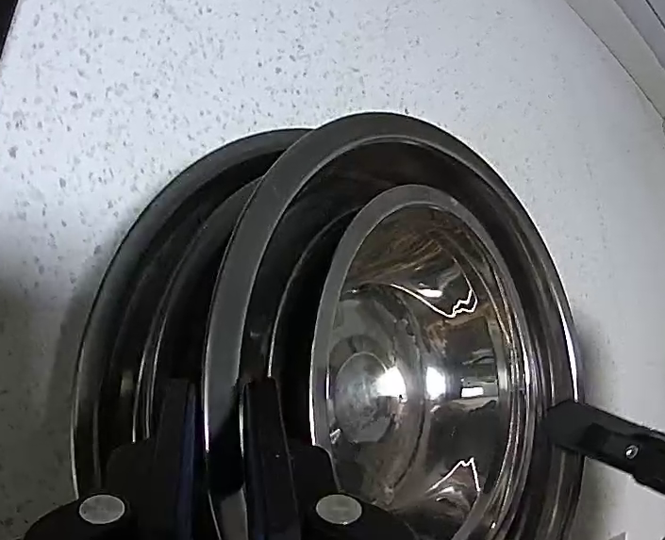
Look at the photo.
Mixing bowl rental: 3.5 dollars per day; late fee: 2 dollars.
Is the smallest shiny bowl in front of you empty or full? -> The smallest shiny bowl is empty.
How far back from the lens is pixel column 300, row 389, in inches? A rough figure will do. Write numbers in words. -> five inches
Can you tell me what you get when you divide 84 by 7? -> 12
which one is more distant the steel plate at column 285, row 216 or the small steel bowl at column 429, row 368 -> the small steel bowl
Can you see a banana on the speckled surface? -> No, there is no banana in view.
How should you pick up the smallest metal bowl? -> Pinch its rim gently and lift.
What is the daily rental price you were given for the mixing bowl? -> 3.5 dollars per day
